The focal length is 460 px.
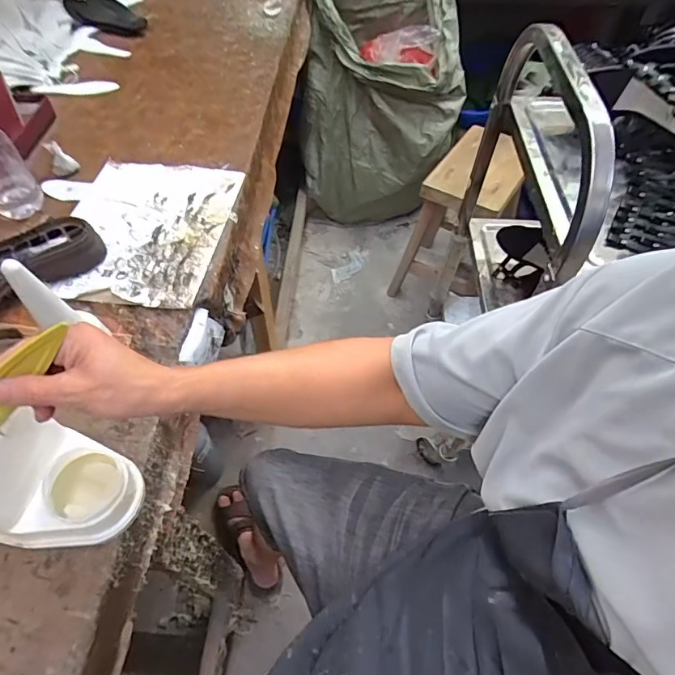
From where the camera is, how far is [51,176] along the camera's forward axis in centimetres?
73.6

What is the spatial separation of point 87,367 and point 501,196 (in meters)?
1.07

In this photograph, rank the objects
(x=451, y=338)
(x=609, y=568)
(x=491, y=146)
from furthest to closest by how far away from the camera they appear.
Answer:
1. (x=491, y=146)
2. (x=451, y=338)
3. (x=609, y=568)

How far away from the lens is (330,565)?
0.58 meters

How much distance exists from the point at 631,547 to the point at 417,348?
8.41 inches

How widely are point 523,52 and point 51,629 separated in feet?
3.04

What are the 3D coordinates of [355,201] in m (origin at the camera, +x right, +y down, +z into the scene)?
(0.059, -0.464, 1.567)

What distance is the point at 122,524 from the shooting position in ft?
1.38

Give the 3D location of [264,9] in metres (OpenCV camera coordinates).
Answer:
(-0.184, -0.815, 1.131)

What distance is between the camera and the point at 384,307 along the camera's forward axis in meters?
1.45

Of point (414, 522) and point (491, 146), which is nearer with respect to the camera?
point (414, 522)

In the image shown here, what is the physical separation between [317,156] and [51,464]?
1.28 metres

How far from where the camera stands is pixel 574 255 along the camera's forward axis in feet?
1.85

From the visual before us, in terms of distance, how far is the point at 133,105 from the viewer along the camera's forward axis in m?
0.86

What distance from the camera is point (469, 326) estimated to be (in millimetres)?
373

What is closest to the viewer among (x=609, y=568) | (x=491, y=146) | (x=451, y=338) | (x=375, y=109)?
(x=609, y=568)

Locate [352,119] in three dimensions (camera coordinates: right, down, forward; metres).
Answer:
(0.043, -0.663, 1.393)

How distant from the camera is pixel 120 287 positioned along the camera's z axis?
588 mm

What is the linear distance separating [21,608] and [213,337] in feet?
1.13

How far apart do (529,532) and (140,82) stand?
3.410ft

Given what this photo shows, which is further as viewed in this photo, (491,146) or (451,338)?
(491,146)

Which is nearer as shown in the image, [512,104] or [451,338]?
[451,338]

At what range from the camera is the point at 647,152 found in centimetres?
73.3
